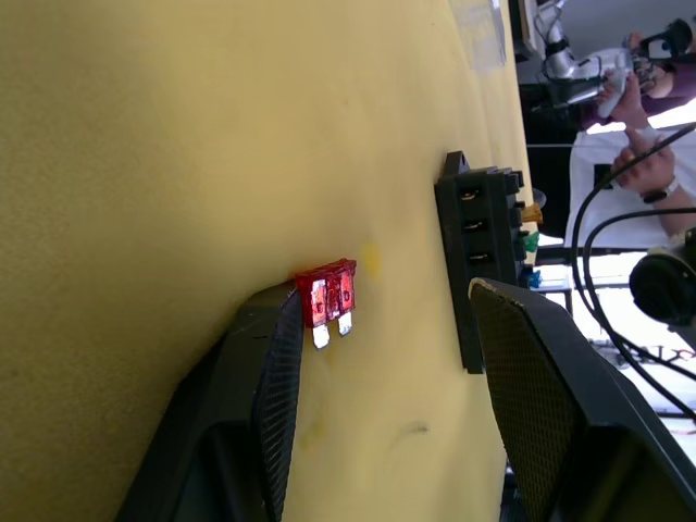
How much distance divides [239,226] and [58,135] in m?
0.034

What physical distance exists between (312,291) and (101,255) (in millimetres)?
43

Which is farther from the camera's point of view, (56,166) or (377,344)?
(377,344)

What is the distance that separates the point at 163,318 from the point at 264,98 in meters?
0.050

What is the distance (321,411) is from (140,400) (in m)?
0.045

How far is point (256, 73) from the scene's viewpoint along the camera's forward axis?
0.290ft

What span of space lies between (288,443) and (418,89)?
0.156 meters

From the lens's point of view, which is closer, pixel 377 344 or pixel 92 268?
pixel 92 268

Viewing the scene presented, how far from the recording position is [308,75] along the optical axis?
105 millimetres

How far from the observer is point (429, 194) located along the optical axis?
0.611 feet

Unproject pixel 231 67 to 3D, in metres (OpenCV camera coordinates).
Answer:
(-0.022, -0.037, 0.082)

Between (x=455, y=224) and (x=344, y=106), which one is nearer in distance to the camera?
(x=344, y=106)

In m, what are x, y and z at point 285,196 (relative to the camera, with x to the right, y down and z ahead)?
(-0.013, -0.014, 0.096)

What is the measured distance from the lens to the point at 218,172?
0.259 ft

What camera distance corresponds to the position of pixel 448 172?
0.651ft

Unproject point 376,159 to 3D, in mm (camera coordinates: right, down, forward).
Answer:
(10, -32, 136)

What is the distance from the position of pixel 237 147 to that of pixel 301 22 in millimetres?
42

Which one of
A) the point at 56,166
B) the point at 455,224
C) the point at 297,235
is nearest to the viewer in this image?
the point at 56,166

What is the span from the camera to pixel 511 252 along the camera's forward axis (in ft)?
0.621

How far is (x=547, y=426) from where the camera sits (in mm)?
65

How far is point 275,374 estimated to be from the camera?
0.067 meters

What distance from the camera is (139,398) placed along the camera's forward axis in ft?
0.213

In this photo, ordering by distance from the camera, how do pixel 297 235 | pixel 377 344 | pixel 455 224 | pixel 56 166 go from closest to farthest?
pixel 56 166 → pixel 297 235 → pixel 377 344 → pixel 455 224
